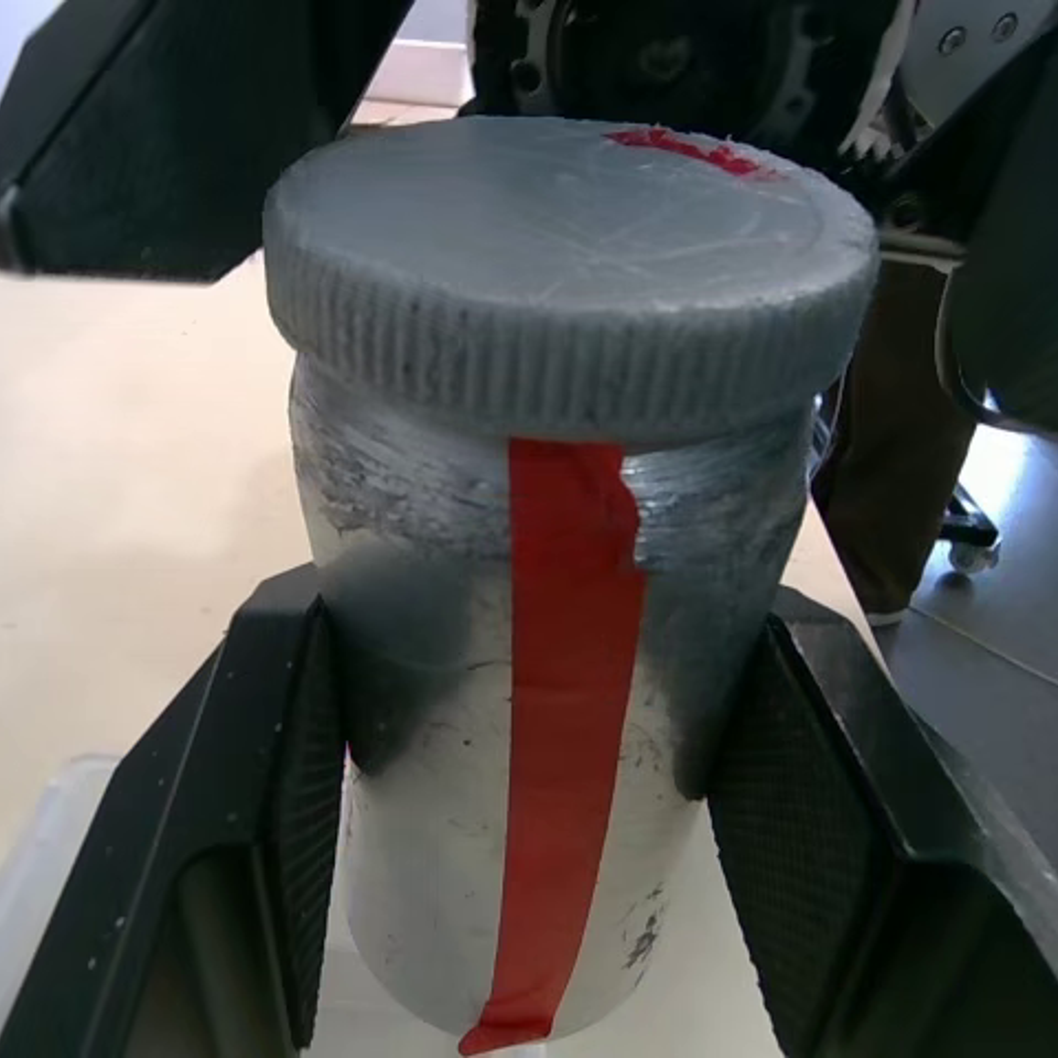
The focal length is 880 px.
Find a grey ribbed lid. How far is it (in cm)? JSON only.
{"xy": [538, 276], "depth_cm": 5.7}
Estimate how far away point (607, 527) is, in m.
0.06
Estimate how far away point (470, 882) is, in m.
0.08
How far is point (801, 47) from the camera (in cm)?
8.3
